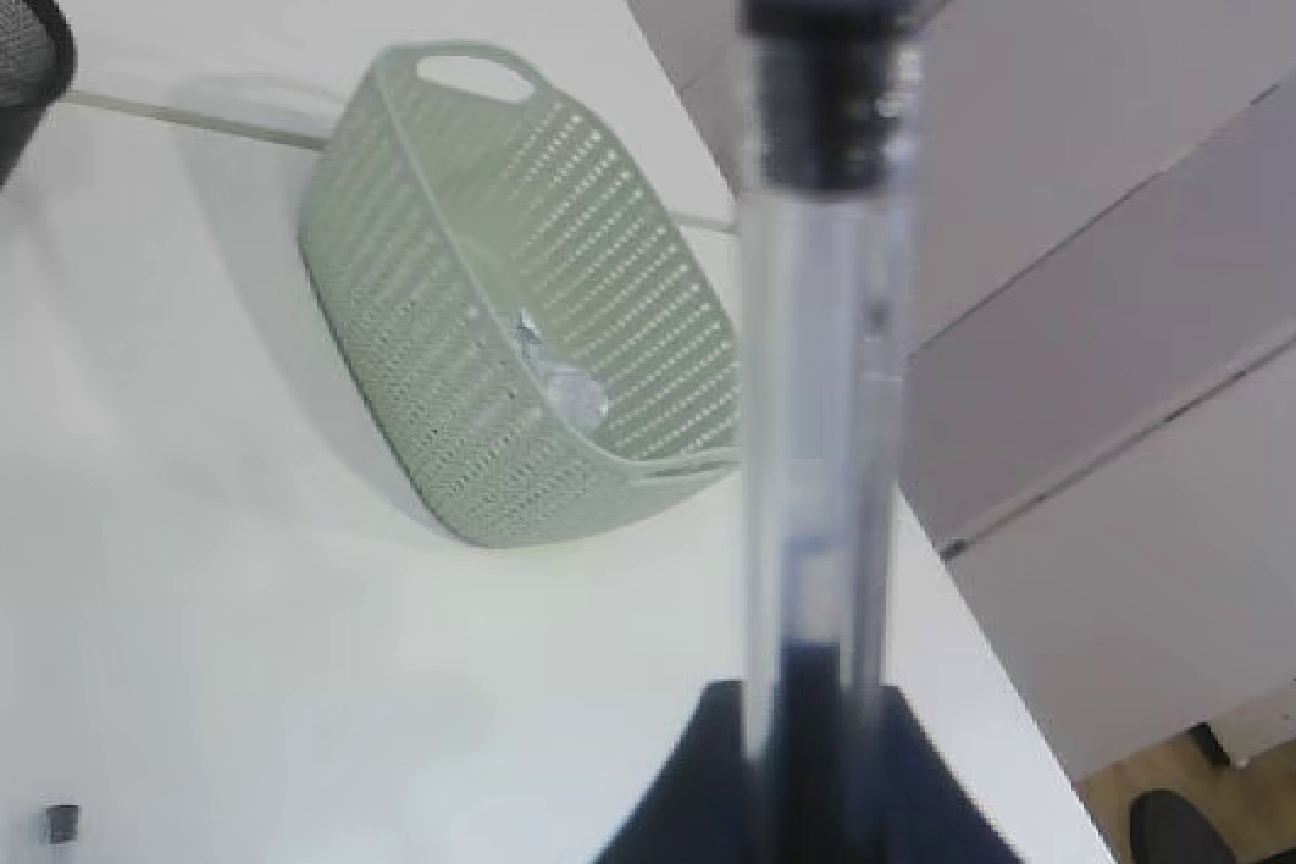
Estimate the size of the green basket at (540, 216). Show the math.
True span ≈ 21.0 cm
Edge pixels: (375, 62), (639, 519)
Span in the image = √((639 - 375)² + (519 - 62)²) = 528 px
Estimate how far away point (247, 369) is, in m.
0.47
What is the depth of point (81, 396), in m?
0.41
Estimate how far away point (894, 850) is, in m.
0.09
